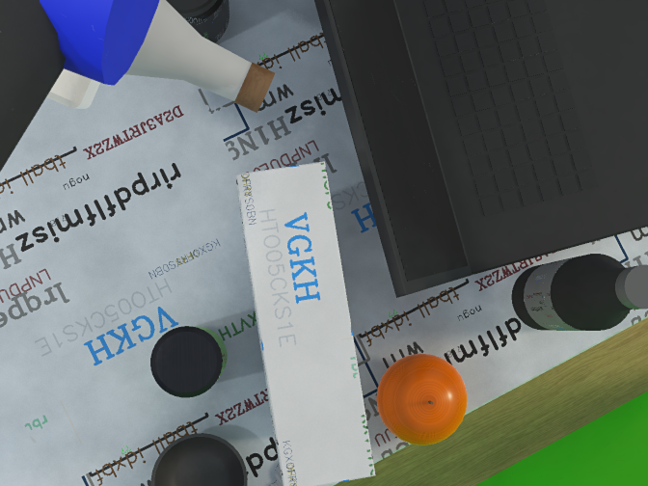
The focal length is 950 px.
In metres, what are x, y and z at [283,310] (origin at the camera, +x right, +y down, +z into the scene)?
(-0.024, 0.040, 0.562)

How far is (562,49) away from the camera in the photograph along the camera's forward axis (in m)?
0.878

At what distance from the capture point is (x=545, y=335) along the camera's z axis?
865 mm

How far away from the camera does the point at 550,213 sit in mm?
863

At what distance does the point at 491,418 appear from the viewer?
180.2cm

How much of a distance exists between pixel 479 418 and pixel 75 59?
59.97 inches

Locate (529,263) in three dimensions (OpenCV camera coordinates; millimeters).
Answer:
(190, 19, 870)

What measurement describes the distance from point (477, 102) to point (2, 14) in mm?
572

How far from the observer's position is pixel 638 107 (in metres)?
0.879

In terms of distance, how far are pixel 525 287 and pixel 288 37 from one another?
312 millimetres

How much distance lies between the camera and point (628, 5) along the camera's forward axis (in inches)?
34.92

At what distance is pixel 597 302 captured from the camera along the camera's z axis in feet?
2.271

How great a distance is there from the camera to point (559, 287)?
72.9cm

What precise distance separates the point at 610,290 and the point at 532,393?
119.2cm

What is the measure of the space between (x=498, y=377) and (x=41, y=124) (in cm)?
46.6

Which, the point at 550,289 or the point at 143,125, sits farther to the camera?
the point at 143,125

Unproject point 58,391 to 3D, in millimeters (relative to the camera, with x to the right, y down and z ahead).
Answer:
(-229, 128, 830)

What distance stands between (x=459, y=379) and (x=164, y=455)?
0.257 m

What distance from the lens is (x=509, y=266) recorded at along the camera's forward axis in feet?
2.850
